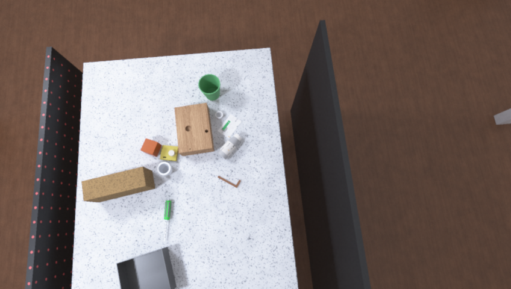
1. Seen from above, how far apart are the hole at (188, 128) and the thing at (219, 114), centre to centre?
About 128 millimetres
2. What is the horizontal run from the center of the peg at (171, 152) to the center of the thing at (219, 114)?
About 232 millimetres
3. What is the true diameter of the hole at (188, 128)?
About 23 millimetres
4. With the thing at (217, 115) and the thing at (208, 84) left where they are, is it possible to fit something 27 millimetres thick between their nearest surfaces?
Yes
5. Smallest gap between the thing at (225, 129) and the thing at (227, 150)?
About 15 millimetres
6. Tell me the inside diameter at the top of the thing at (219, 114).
About 21 millimetres
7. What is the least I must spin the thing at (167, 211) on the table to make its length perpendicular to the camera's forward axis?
About 88°
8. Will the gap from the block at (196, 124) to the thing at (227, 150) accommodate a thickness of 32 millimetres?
No
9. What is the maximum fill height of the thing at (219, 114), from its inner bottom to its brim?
About 12 millimetres
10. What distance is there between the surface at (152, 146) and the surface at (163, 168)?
About 95 millimetres
